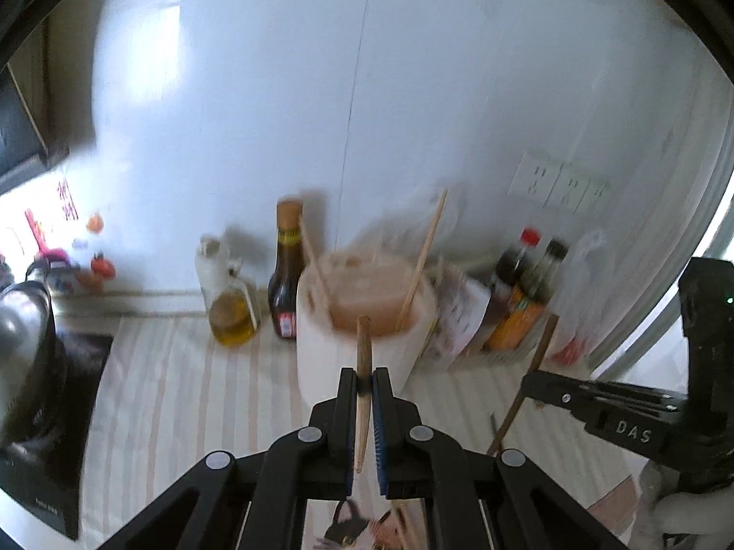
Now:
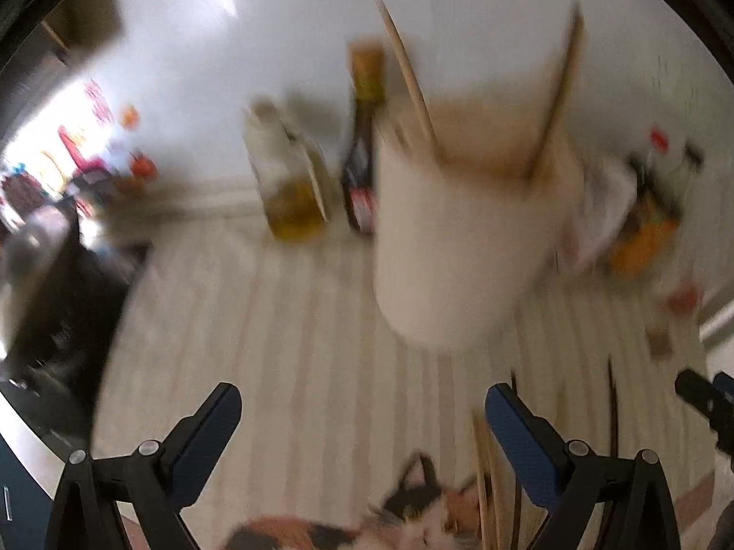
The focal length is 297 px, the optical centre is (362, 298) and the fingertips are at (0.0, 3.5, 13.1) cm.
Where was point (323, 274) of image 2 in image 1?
[259, 373]
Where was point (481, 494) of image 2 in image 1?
[397, 522]
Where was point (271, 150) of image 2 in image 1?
[215, 280]
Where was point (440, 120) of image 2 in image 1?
[339, 279]
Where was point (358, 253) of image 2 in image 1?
[284, 356]
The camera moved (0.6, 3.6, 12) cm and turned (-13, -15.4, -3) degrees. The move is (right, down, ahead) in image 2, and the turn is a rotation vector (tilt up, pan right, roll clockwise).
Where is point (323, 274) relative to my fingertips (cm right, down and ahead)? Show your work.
In image 1: (259, 373)
Lens distortion: too large to triangulate
Depth ≈ 35.7 cm
Right of the camera = (x − centre x) × depth / focal length = (323 − 362) × 35.7 / 297 = -4.7 cm
Down from the camera = (y − centre y) × depth / focal length = (274 − 298) × 35.7 / 297 = -2.9 cm
From the fingertips = (right, down, depth) − fingertips = (-4.7, -2.9, 35.7) − (0.0, 3.5, 13.1) = (-4.7, -6.4, 22.6) cm
Between the fingers? no
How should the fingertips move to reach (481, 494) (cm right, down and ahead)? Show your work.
In image 1: (397, 522)
Lens distortion: too large to triangulate
Depth ≈ 22.1 cm
Right of the camera ≈ 11.3 cm
Down from the camera ≈ 18.6 cm
From the fingertips = (right, down, depth) − fingertips = (11.3, 18.6, 22.1) − (0.0, 3.5, 13.1) = (11.3, 15.1, 9.0) cm
Between the fingers? no
